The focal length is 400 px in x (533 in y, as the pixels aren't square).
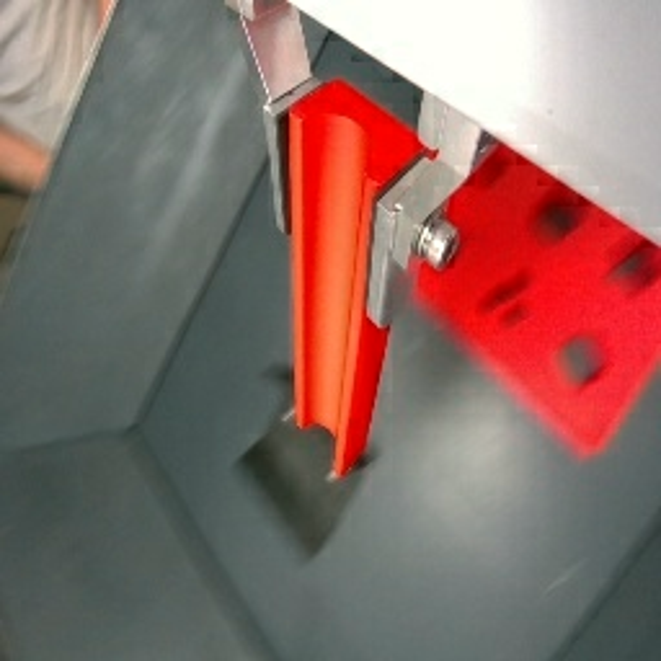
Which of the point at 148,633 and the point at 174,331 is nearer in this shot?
the point at 148,633

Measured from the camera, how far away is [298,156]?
136 millimetres

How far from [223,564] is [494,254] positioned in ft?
1.387

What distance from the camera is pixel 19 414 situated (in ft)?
1.814

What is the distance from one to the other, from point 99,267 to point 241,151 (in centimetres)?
21.6

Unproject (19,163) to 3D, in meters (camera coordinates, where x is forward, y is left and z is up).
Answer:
(0.771, 0.587, 0.242)

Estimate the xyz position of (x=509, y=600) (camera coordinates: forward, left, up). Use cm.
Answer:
(37.6, -17.6, -19.1)

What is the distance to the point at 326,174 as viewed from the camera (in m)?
0.144

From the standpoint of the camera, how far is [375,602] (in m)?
0.429

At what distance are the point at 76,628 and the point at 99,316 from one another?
284 millimetres

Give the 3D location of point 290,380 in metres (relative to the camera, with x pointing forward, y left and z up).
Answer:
(0.425, 0.034, -0.040)

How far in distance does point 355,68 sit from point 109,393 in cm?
46.4

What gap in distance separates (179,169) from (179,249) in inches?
3.01

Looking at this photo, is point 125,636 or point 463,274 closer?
point 463,274

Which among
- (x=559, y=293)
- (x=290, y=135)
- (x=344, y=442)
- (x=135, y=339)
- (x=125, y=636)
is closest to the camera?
(x=290, y=135)

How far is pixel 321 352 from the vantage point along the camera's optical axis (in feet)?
0.643

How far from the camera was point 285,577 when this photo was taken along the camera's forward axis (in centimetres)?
47.5

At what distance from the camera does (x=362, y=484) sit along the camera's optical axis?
0.444 metres

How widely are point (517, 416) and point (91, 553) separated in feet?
1.691

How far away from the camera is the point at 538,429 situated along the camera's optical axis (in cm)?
37.7

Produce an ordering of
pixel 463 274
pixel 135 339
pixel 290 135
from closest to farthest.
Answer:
pixel 290 135, pixel 463 274, pixel 135 339

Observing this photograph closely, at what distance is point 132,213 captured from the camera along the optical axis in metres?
0.508

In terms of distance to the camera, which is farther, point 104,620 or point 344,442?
point 104,620
